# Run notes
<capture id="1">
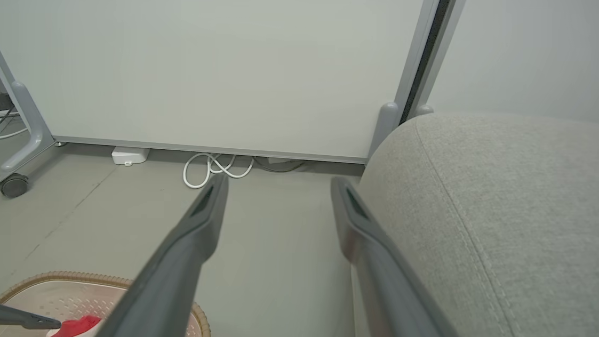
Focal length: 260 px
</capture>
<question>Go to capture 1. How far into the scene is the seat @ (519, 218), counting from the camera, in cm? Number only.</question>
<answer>19.4</answer>
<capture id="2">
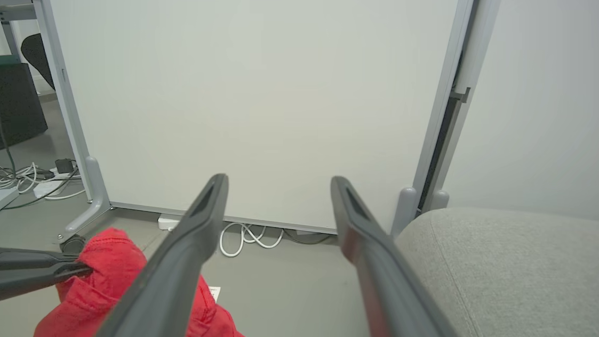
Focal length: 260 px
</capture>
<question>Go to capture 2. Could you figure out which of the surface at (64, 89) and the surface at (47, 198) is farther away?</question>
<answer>surface at (47, 198)</answer>
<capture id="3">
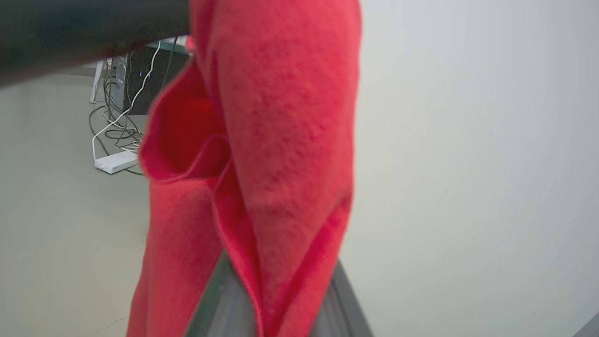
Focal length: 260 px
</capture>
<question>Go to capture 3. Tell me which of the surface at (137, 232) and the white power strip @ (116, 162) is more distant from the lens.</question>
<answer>white power strip @ (116, 162)</answer>
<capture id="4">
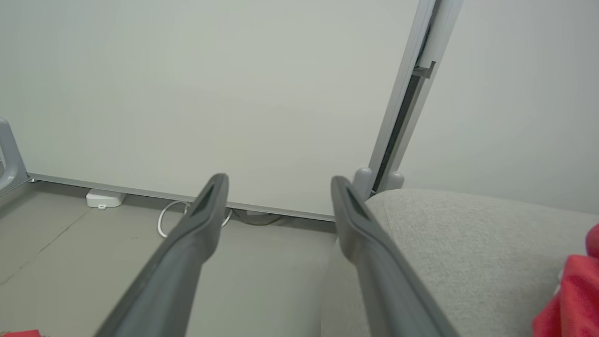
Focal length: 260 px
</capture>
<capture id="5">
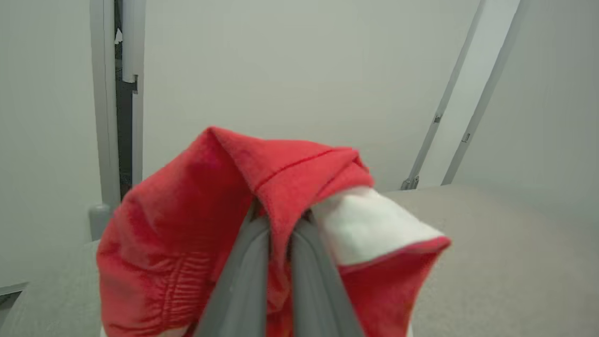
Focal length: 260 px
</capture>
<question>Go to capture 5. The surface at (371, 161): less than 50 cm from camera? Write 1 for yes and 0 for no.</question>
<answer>0</answer>
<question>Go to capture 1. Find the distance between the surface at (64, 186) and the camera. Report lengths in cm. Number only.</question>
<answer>65.6</answer>
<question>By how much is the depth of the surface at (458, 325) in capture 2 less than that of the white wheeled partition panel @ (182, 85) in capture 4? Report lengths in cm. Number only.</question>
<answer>29.8</answer>
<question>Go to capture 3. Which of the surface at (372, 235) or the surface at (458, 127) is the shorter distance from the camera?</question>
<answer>surface at (458, 127)</answer>
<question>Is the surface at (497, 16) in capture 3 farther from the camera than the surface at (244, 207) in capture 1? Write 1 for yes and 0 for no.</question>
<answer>0</answer>
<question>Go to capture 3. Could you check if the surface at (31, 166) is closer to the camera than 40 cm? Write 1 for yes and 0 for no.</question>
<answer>0</answer>
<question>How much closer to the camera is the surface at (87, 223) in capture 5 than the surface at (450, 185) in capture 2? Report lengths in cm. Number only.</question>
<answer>20.0</answer>
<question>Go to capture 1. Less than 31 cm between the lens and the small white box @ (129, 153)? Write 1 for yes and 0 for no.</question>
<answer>0</answer>
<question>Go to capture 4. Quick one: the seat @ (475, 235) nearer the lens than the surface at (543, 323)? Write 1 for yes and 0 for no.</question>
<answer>0</answer>
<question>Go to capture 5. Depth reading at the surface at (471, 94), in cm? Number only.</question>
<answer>88.7</answer>
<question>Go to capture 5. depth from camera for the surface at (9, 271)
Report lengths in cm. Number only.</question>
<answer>43.7</answer>
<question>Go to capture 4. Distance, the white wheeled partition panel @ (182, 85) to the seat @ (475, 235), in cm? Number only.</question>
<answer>58.7</answer>
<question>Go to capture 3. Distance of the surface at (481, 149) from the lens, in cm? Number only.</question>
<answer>51.3</answer>
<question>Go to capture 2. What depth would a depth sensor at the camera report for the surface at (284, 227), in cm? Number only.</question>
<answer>81.0</answer>
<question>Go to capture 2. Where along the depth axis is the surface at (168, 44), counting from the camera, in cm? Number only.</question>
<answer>60.9</answer>
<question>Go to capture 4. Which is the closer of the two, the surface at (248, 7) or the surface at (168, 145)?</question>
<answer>surface at (248, 7)</answer>
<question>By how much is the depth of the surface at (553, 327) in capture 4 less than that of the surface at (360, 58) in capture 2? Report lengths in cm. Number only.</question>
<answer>42.4</answer>
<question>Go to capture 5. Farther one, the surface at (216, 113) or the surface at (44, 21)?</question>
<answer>surface at (216, 113)</answer>
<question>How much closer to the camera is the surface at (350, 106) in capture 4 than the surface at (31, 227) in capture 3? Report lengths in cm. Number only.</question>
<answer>11.0</answer>
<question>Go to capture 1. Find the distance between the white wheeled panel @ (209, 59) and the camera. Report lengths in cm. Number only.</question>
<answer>56.8</answer>
